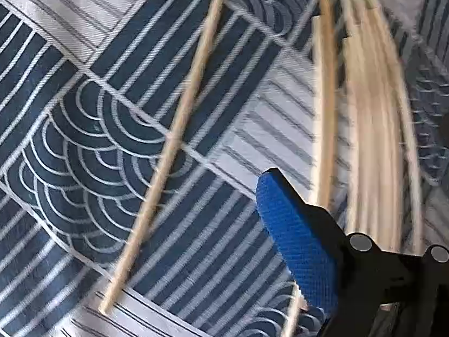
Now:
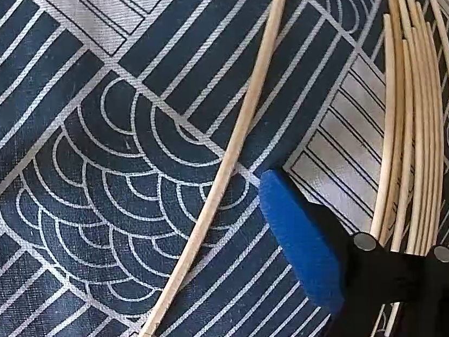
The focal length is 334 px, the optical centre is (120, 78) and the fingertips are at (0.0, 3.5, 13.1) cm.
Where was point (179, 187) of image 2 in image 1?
[135, 159]
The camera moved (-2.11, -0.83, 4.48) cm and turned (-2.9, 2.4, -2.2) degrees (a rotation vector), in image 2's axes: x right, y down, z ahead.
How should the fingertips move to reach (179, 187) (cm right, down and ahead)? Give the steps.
Same point in image 1: (135, 159)
Lens distortion: small
Without the rotation = (135, 159) rotated by (2.9, -2.4, 2.2) degrees = (118, 141)
Shift in x = 118 - 179 = -61 px
Pixels from centre = 118 - 120 = -2 px
Depth = (focal length * move right - pixels from centre * move ahead) / shift = (334 * (-2.11) - (-2) * 4.48) / (-61) = (-704.74 - (-8.96)) / (-61) = -695.78 / (-61) = 11.4 cm
Right of the camera ≈ 2.1 cm
Down from the camera ≈ 3.9 cm
From the fingertips = (right, down, depth) - fingertips = (2.1, 3.9, 11.4) - (0.0, 3.5, 13.1) = (2.1, 0.4, -1.7) cm
If I closed now, would that point be between the fingertips? maybe
